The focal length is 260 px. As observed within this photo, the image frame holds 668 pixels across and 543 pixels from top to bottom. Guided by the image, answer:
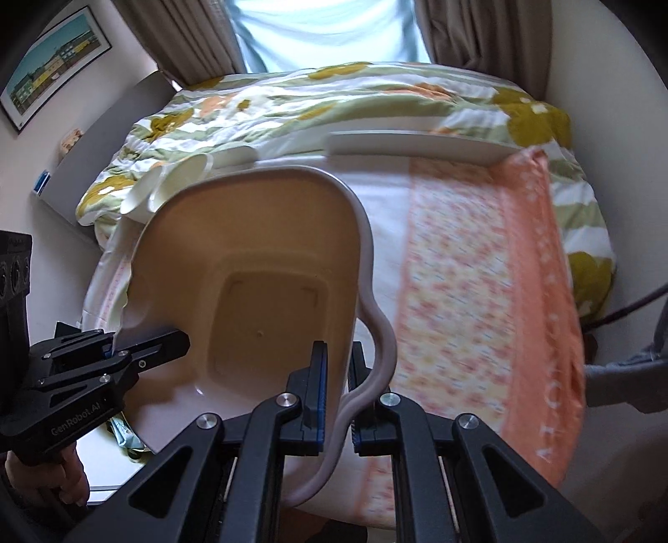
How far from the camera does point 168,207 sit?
0.424 feet

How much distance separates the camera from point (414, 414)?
6.9 centimetres

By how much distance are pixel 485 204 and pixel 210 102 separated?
4.516ft

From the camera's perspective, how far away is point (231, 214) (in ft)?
0.463

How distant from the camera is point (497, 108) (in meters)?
0.499

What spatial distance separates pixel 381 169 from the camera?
0.293 meters

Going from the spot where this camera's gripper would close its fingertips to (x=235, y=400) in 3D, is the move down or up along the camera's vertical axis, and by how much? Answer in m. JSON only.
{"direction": "down", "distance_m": 0.040}

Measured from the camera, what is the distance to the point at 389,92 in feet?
2.240

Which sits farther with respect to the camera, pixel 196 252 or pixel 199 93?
pixel 199 93

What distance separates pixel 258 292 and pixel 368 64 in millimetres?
1139

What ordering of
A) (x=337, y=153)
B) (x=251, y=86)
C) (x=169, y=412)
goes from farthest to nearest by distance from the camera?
1. (x=251, y=86)
2. (x=337, y=153)
3. (x=169, y=412)

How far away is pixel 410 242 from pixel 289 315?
0.485 ft

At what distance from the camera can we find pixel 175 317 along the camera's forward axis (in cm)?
15.1

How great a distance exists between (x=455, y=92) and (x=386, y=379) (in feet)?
3.260

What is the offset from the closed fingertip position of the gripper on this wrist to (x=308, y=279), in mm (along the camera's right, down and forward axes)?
(-17, -40, 33)

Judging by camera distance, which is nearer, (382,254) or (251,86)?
(382,254)

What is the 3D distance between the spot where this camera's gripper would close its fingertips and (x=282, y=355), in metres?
0.042

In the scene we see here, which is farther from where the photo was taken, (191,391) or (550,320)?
(550,320)

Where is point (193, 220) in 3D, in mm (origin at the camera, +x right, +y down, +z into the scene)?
(-89, -41, 142)

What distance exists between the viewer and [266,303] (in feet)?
0.540

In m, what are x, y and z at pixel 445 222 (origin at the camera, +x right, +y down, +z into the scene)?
(0.116, -0.066, 0.246)

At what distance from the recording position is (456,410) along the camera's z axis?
0.171m

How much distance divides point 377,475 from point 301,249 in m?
0.180

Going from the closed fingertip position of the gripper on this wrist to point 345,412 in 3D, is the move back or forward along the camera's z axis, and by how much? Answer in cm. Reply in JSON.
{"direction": "back", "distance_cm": 5.7}

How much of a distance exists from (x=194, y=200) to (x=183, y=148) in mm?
1035

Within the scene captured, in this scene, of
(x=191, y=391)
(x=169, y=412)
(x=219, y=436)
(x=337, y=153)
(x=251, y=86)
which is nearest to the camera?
(x=219, y=436)

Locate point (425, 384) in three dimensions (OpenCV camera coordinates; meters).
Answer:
(0.073, 0.080, 0.186)
